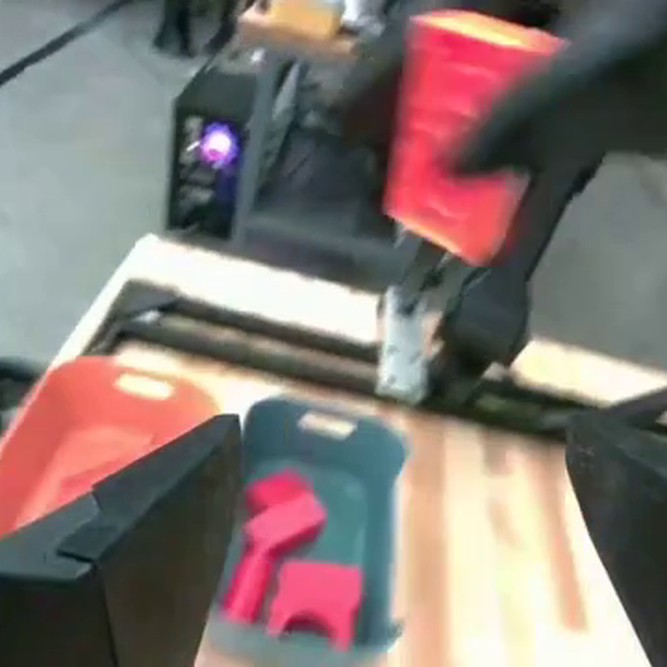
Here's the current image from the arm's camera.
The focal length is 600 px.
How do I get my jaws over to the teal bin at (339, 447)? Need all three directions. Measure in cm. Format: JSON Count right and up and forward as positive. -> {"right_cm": -1.9, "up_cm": -22.5, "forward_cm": 38.7}
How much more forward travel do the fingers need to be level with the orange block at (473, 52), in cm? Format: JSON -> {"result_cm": 7.1}
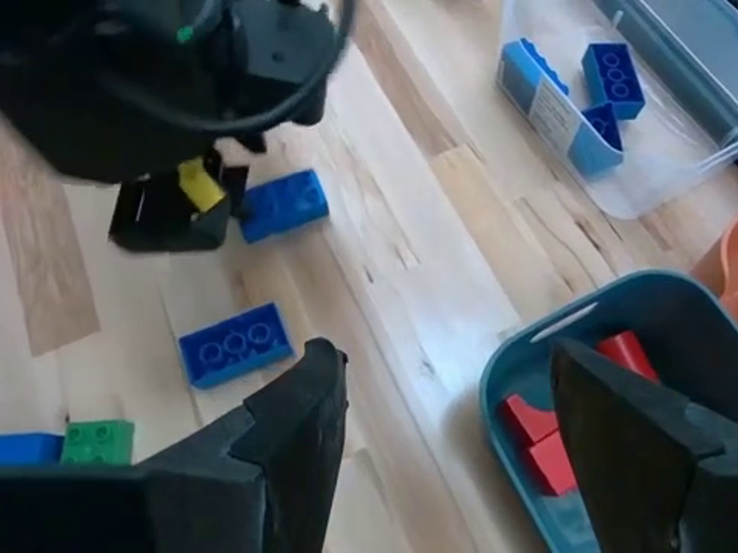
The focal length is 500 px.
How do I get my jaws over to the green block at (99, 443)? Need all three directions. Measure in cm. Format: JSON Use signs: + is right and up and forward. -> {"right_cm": -18.7, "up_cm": -13.6, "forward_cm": 14.3}
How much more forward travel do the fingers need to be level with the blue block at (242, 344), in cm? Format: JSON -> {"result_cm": 18.9}
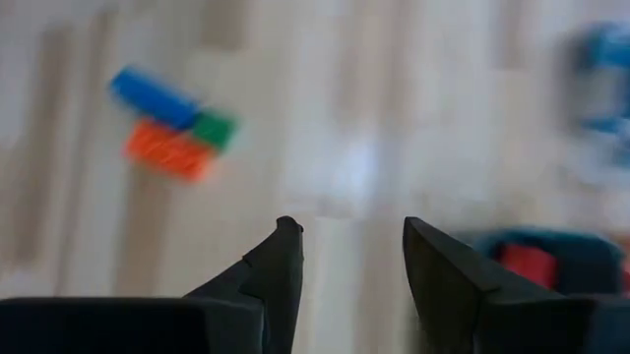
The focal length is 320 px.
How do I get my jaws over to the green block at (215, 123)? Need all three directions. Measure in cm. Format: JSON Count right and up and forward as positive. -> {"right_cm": -10.0, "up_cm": 0.5, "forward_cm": 17.4}
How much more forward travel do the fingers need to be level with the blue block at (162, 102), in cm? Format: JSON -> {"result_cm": 16.5}
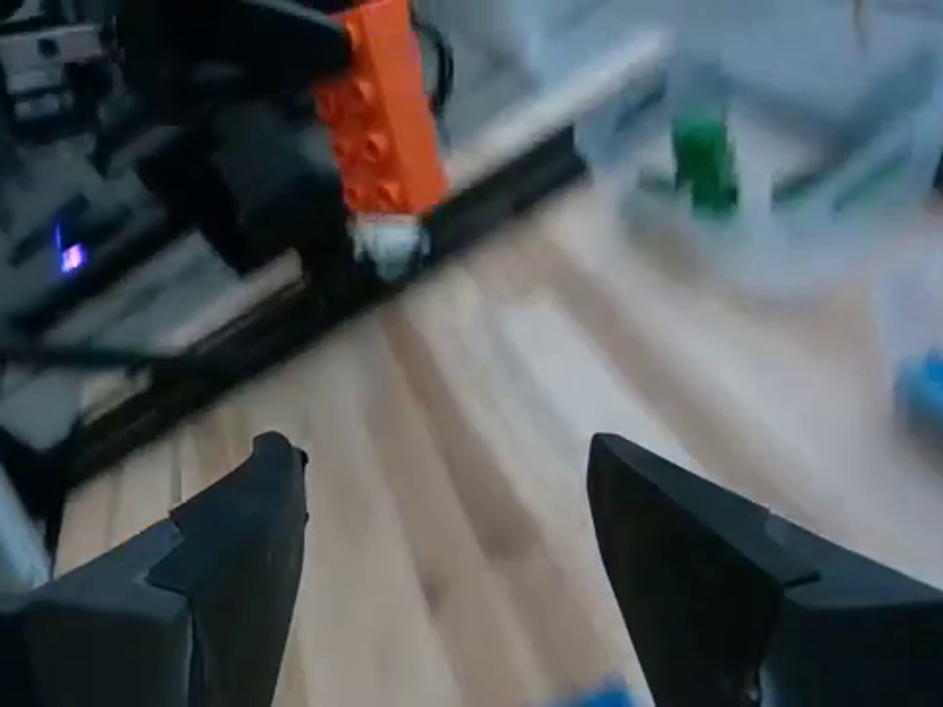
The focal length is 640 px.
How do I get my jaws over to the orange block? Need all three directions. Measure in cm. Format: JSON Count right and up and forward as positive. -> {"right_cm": -1.7, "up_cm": 6.1, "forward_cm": 13.0}
